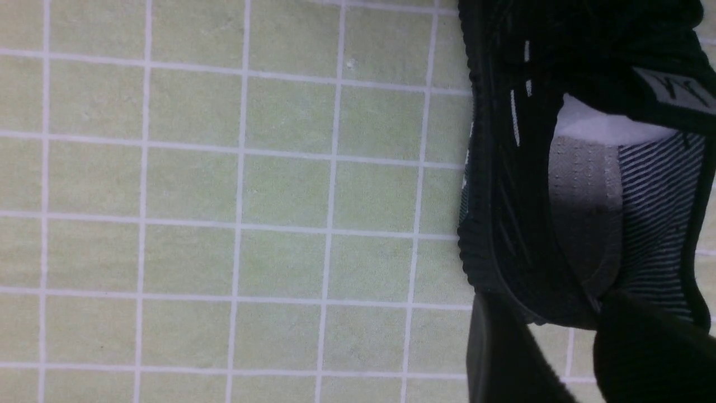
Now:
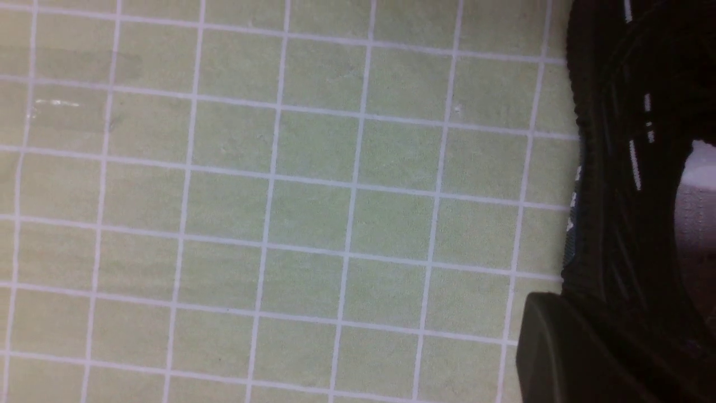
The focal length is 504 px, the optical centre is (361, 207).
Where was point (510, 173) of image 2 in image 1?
[407, 132]
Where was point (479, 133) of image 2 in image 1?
[374, 90]
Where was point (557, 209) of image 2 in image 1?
[457, 168]
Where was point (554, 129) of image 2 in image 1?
[451, 84]
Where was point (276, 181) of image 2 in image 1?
[151, 149]
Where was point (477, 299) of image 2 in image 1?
[378, 264]
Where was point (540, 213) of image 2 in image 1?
[440, 173]
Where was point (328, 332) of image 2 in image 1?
[222, 309]
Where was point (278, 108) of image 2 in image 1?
[147, 66]
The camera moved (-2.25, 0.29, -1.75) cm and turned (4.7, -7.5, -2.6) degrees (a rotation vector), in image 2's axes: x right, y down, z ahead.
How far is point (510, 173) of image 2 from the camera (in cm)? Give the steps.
Same point in image 1: (407, 132)
Lens distortion: small
Without the rotation = (407, 132) rotated by (-4.7, 7.5, 2.6) degrees = (477, 176)
Disparity in x = 477 - 510 = -33 px
Pixels from centre = 477 - 361 = 116 px
Depth = (focal length * move right - pixels from centre * move ahead) / disparity = (504 * (-2.25) - 116 * (-1.75)) / (-33) = (-1134 - (-203)) / (-33) = -931 / (-33) = 28.2 cm
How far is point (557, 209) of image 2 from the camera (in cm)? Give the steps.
Same point in image 1: (457, 168)
Lens distortion: small
Without the rotation = (457, 168) rotated by (-4.7, 7.5, 2.6) degrees = (528, 215)
Disparity in x = 528 - 557 = -29 px
Pixels from centre = 528 - 361 = 167 px
Depth = (focal length * move right - pixels from centre * move ahead) / disparity = (504 * (-2.25) - 167 * (-1.75)) / (-29) = (-1134 - (-292.25)) / (-29) = -841.75 / (-29) = 29.0 cm
